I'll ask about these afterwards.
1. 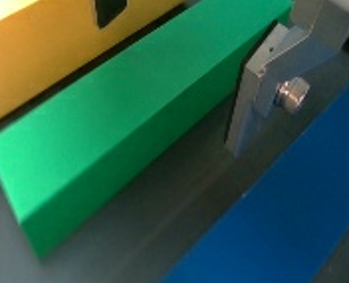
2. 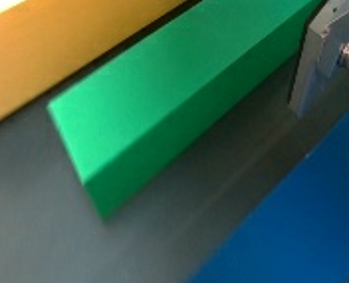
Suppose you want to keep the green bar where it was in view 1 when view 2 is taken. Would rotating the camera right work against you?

no

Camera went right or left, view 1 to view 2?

left

